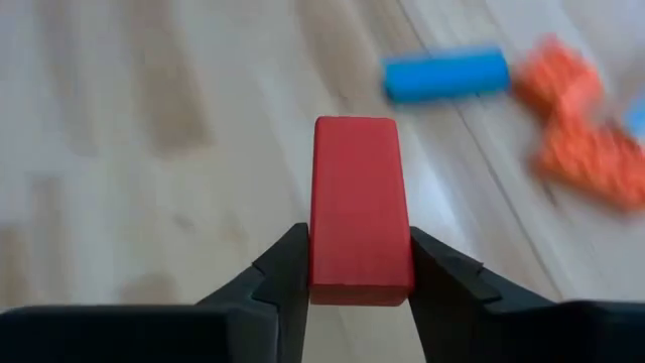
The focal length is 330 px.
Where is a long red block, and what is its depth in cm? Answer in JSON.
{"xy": [359, 206], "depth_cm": 9.8}
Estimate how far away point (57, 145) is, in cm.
24.0
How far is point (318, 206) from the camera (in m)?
0.10
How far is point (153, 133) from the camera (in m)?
0.23
